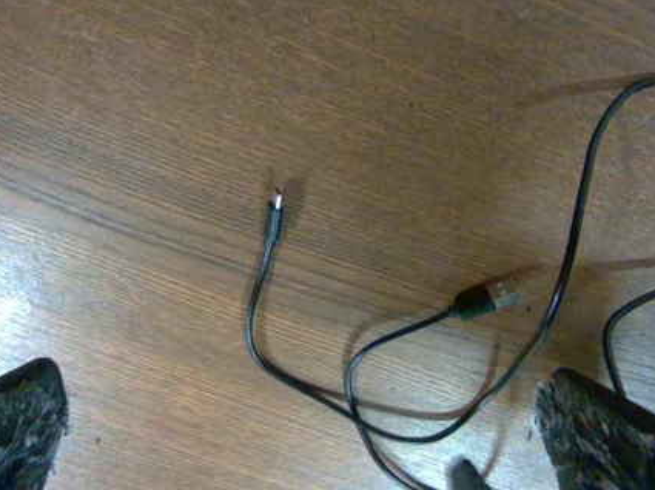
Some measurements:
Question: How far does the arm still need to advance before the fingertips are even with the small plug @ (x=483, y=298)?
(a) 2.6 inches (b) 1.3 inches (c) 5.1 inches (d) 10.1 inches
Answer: (c) 5.1 inches

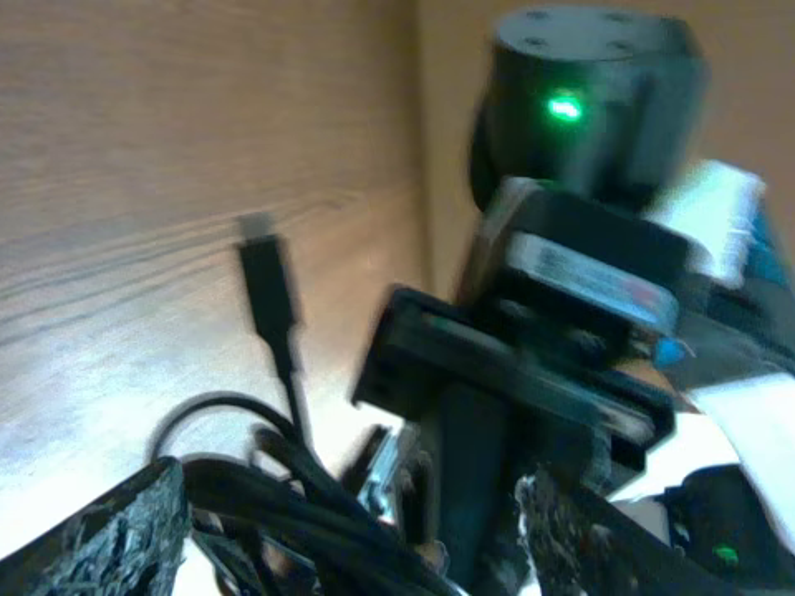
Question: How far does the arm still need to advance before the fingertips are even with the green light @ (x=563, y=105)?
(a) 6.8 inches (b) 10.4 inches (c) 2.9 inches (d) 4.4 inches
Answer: (d) 4.4 inches

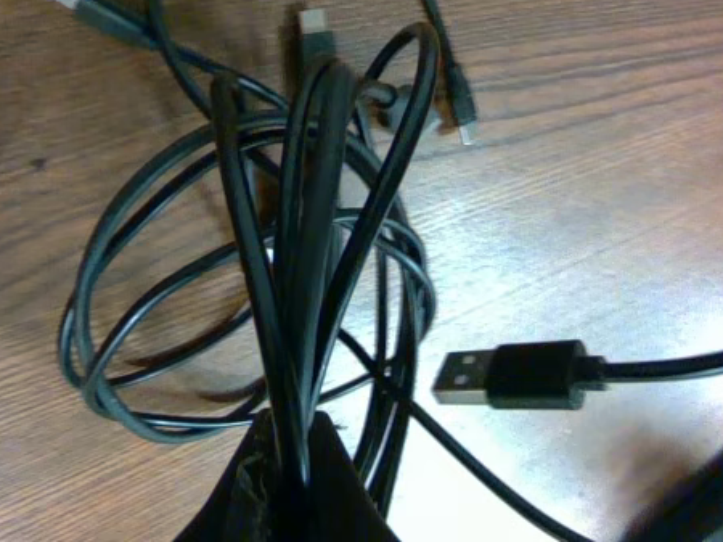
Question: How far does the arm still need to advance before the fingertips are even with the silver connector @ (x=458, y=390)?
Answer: 0.5 inches

